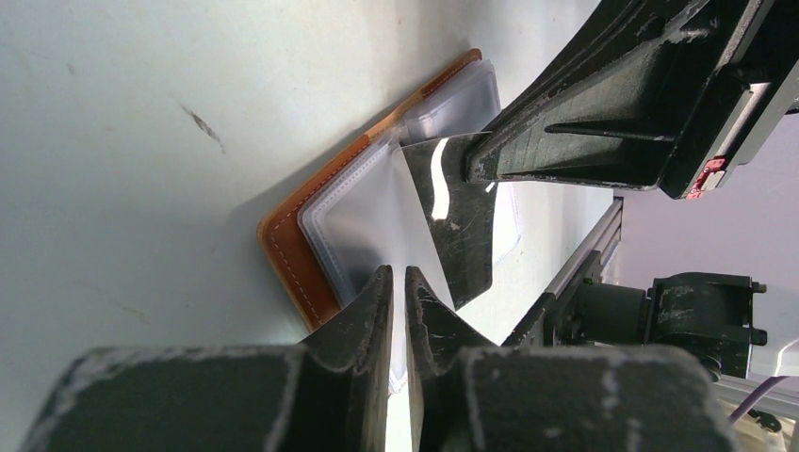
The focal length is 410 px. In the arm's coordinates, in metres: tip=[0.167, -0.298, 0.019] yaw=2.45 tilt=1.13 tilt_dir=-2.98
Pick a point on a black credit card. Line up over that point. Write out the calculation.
Black credit card: at (464, 221)
Spot straight below the gripper: (363, 269)
Error right in the picture ≈ 0.048 m
Error up in the picture ≈ 0.015 m
Picture right, in the arm's axes = (cos(yaw), sin(yaw)) = (cos(2.45), sin(2.45)) = (-0.770, 0.638)
Picture up, in the arm's axes = (-sin(yaw), cos(yaw)) = (-0.638, -0.770)
Move = error right × picture right + error up × picture up = 0.048 × (-0.770, 0.638) + 0.015 × (-0.638, -0.770) = (-0.047, 0.019) m
New position = tip + move = (0.167, -0.298) + (-0.047, 0.019) = (0.120, -0.279) m
Length of the move = √((-0.047)² + 0.019²) = 0.051 m
Already lined up (within 0.02 m)? 0.051 ≥ 0.02, so no
